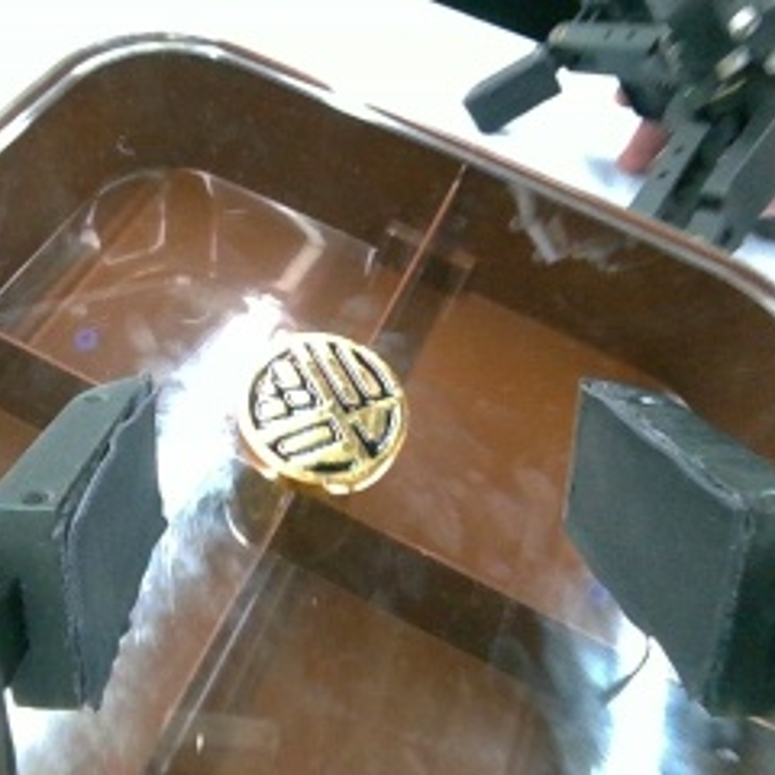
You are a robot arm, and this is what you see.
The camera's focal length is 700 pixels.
More than 2.7in wide: is that true of the gold knob located at <324, 408>?
=> no
Distance of the gold knob located at <324, 408> from the lens in inches? Just the number.
=> 5.2
